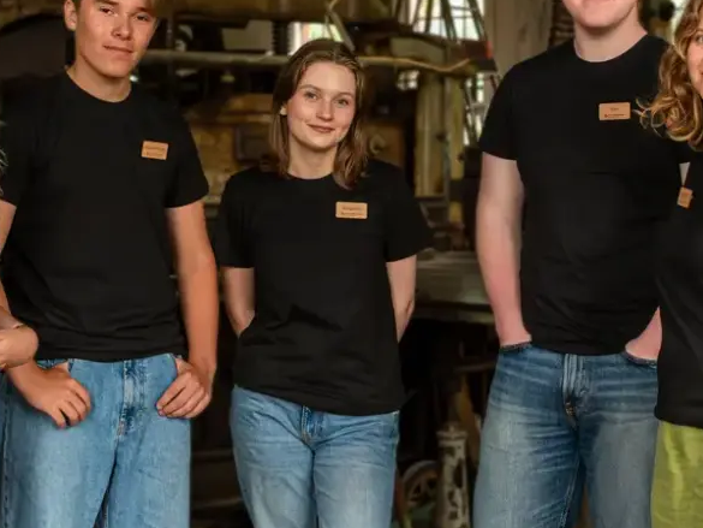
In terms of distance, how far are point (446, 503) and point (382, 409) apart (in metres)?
1.64

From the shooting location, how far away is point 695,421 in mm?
2041

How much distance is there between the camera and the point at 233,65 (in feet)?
23.4

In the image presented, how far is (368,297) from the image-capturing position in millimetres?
2620

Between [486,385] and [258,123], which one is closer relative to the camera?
[486,385]

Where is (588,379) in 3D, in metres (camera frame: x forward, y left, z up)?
(2.38, -0.35, -0.17)

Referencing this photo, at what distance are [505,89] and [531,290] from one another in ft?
1.07

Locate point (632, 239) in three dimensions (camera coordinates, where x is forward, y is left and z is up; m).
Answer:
(2.35, -0.42, 0.04)

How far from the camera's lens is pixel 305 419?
257 centimetres

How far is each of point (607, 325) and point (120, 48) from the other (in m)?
0.86

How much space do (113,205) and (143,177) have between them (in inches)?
2.8

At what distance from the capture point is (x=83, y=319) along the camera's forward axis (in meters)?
2.45

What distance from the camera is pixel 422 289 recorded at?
14.6 ft

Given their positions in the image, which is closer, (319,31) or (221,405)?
(221,405)

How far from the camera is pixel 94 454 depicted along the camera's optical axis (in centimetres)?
245

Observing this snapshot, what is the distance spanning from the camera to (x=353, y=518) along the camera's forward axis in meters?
2.54

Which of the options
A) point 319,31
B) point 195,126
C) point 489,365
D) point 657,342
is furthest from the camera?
point 319,31

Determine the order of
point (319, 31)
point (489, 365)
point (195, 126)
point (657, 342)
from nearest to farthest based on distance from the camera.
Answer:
point (657, 342) → point (489, 365) → point (195, 126) → point (319, 31)

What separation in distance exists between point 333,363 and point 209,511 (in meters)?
2.58

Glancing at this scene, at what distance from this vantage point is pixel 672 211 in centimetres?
228

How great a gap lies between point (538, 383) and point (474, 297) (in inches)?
74.9

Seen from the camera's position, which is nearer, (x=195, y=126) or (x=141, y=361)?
(x=141, y=361)

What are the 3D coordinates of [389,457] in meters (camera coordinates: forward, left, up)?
(2.61, -0.06, -0.32)
